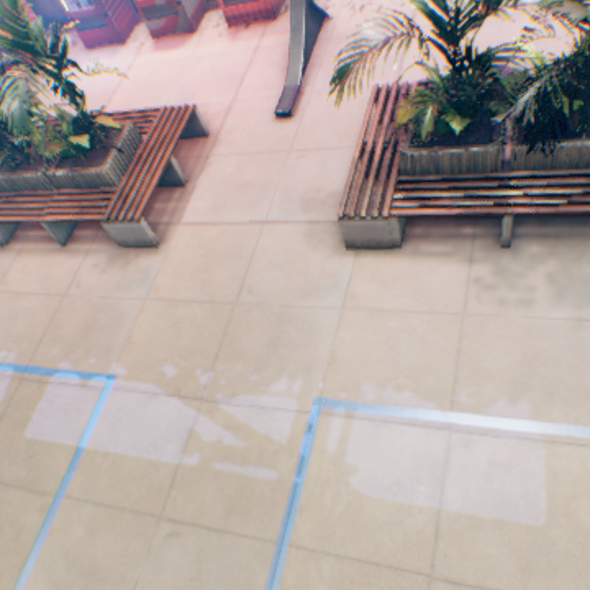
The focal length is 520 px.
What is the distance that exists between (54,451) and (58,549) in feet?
4.31

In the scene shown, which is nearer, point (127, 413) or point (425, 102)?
point (425, 102)

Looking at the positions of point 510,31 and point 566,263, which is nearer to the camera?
point 566,263

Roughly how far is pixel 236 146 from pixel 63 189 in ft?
9.74

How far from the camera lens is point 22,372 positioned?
7.61m

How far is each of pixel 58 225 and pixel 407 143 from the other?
5735 mm

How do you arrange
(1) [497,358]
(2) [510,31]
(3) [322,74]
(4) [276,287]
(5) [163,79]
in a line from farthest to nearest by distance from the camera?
(5) [163,79] > (3) [322,74] > (2) [510,31] > (4) [276,287] > (1) [497,358]

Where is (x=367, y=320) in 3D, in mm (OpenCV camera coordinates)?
(903, 357, 6548)

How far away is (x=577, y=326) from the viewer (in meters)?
5.75

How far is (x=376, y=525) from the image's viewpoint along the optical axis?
16.4 feet

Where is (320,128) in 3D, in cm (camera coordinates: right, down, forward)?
(41, -264, 914)

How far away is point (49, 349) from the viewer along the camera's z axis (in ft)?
25.4

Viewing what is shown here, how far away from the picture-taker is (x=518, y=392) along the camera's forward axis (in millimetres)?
5466

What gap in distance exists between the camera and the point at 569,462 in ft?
16.0

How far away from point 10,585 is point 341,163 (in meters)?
7.24

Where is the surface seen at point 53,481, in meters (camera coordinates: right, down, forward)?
(-3.05, 2.36, 6.33)

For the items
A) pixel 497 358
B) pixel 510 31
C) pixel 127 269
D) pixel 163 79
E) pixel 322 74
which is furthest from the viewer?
pixel 163 79

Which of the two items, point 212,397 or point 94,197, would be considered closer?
point 212,397

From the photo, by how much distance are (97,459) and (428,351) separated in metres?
4.28

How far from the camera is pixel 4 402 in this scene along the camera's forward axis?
7358 millimetres

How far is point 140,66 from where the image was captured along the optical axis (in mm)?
12193

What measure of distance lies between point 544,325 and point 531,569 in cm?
265

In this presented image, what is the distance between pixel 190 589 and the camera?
506 cm
